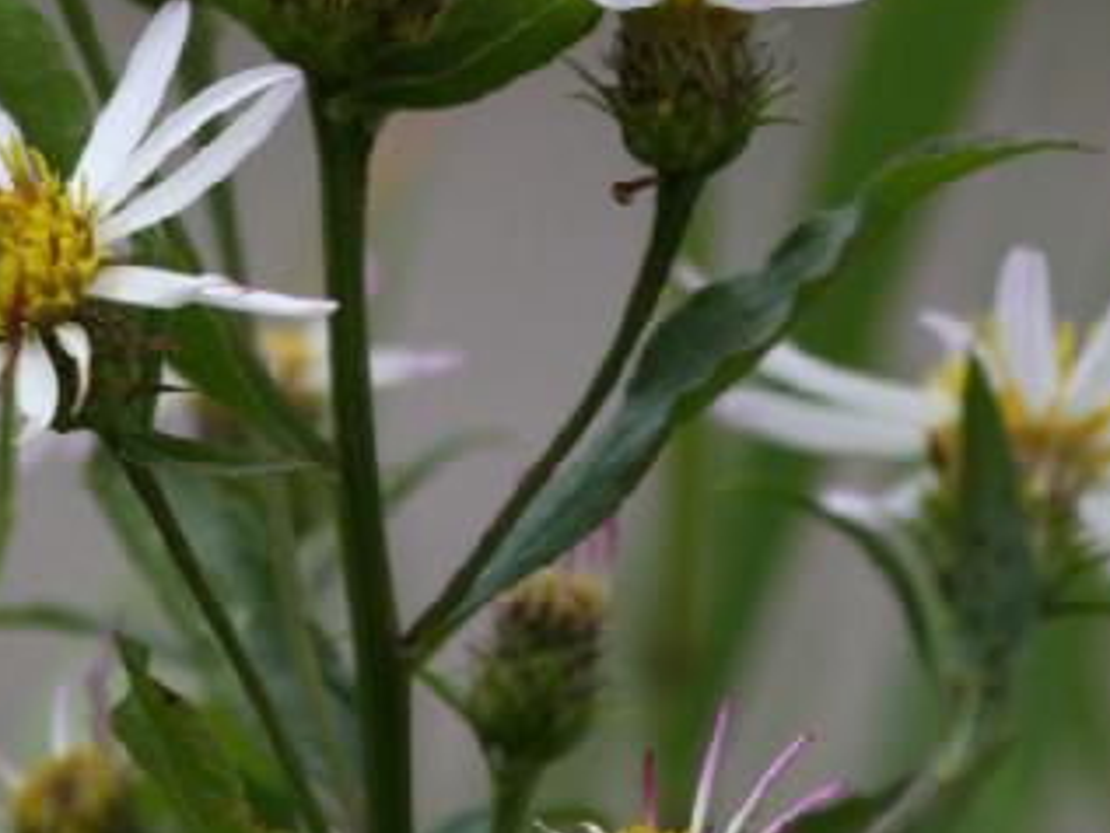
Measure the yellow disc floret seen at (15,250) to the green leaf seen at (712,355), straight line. Approximately 3 centimetres
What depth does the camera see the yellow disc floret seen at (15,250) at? Approximately 27 centimetres
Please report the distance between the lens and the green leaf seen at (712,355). Approximately 28 centimetres
